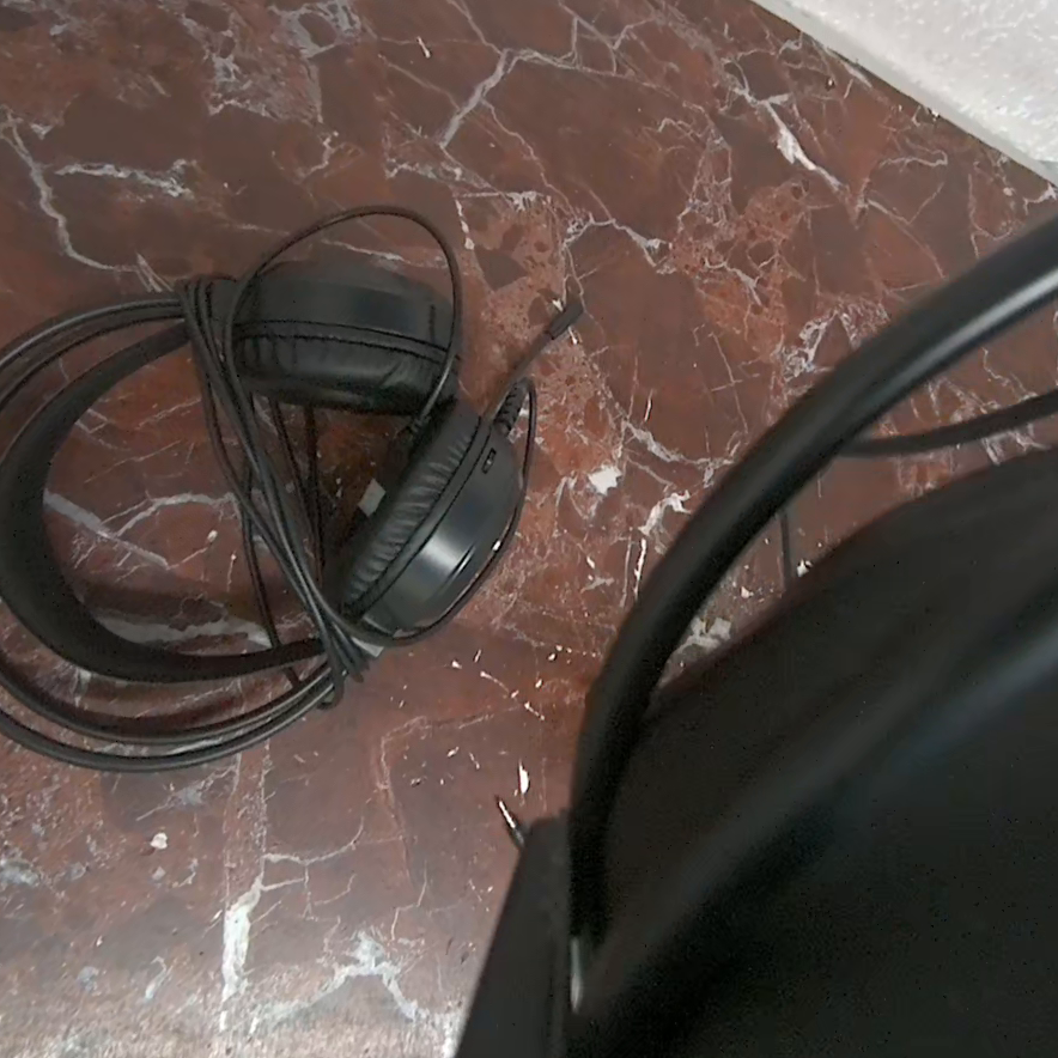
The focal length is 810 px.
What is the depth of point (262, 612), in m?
0.372
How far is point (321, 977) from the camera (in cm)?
36.0
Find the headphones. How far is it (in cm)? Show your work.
Position in the image: (329, 332)
Edges: (181, 286), (336, 698)
Size in the image = √((336 − 181)² + (698 − 286)²) = 440 px
True size ≈ 16.8 cm
Distance from the camera = focal length × true size / size in the image = 810 × 16.8 / 440 = 30.9 cm
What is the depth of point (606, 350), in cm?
49.6
